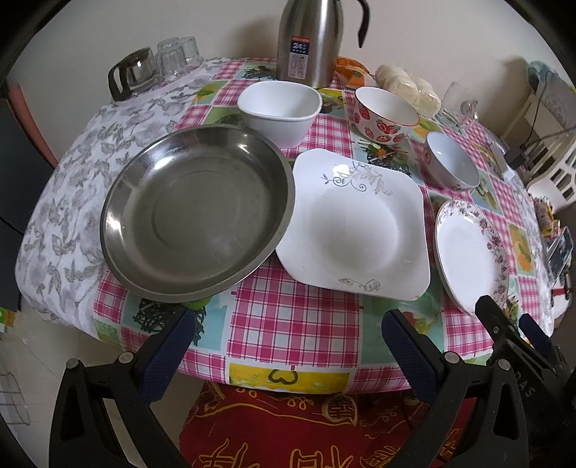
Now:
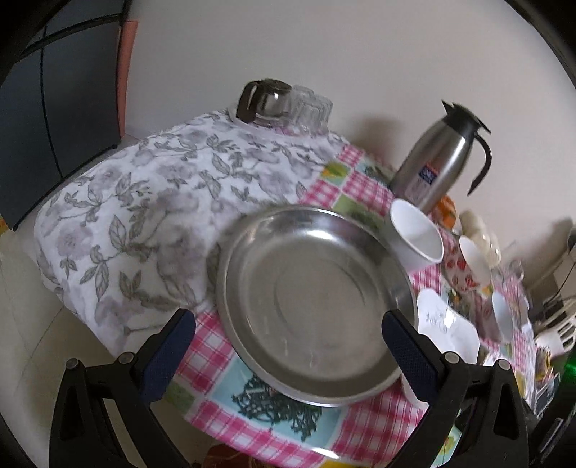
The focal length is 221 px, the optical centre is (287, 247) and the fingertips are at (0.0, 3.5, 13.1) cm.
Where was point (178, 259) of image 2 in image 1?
[91, 236]
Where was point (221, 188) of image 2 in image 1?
[109, 166]
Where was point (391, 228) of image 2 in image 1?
[237, 111]
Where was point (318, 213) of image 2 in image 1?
[161, 144]
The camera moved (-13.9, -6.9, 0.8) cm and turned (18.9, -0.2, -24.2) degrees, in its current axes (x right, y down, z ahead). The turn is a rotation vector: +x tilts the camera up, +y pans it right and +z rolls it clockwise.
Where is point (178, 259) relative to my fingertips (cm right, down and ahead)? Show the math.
In image 1: (91, 236)
Lens distortion: too large to triangulate
Depth: about 22.2 cm
Right of the camera: about -11.9 cm
Down from the camera: about 1.4 cm
From the fingertips = (right, down, depth) - fingertips = (-11.9, 1.4, 22.2) - (0.0, 3.5, 13.1) = (-11.9, -2.1, 9.1) cm
Is that point where the fingertips would close? no
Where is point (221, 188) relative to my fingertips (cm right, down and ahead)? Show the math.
In image 1: (109, 166)
Lens distortion: too large to triangulate
Depth: about 30.6 cm
Right of the camera: about -9.6 cm
Down from the camera: about -8.6 cm
From the fingertips = (right, down, depth) - fingertips = (-9.6, -8.6, 30.6) - (0.0, 3.5, 13.1) = (-9.6, -12.1, 17.5) cm
Is that point where the fingertips would close? no
